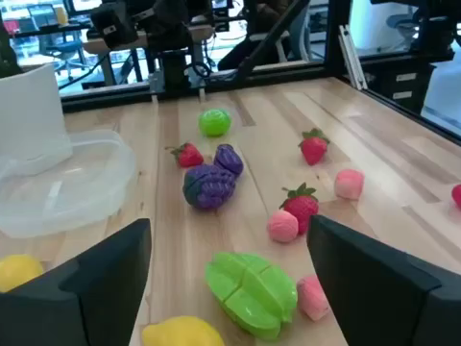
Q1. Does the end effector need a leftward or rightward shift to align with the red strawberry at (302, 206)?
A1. right

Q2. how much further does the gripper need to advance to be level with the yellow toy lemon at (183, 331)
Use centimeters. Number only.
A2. 5.0

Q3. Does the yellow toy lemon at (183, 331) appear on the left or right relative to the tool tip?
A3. left

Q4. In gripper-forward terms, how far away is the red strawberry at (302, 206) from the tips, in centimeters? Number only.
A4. 17.5

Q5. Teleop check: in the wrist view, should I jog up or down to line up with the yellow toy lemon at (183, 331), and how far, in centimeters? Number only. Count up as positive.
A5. -9.9

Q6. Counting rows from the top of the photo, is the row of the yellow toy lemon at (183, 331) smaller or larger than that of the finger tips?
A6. larger

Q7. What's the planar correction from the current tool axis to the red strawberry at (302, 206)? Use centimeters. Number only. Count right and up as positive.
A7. [8.8, -7.3]

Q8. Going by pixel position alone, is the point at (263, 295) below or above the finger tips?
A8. below

